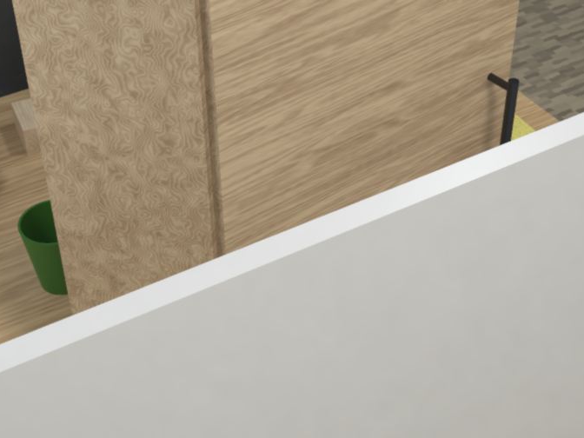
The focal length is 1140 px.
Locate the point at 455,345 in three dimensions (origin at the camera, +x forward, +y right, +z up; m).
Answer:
(0.851, 0.121, -0.094)

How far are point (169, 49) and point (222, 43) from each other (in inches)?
1.68

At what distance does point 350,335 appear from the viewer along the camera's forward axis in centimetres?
77.5

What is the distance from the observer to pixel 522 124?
1.57 metres

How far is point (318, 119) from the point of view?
39.36 inches

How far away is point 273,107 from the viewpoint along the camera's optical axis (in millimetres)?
955

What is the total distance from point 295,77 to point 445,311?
0.25 m

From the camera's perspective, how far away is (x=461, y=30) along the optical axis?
106.5cm

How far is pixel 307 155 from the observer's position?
3.332ft

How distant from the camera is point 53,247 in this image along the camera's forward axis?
4.259 feet

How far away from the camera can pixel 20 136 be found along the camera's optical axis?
159.9 centimetres

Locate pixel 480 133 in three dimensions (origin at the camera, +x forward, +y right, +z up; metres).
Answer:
(1.173, 0.192, 0.087)

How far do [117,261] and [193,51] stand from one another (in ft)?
0.84

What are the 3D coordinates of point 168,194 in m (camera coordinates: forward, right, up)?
(0.986, -0.107, 0.021)

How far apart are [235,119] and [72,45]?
143 mm

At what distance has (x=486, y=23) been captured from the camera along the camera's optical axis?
1083 mm
